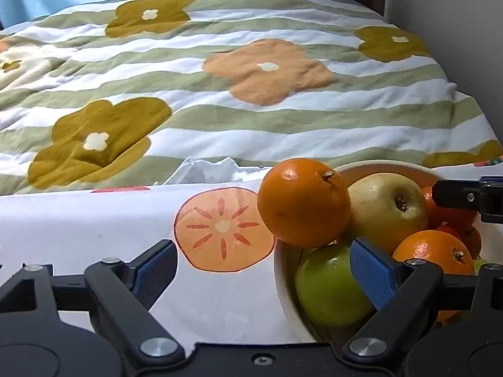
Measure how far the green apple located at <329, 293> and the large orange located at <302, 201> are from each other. Straight line: 0.058 m.
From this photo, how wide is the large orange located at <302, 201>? 0.060 m
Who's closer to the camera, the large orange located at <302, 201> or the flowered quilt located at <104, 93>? The large orange is nearer.
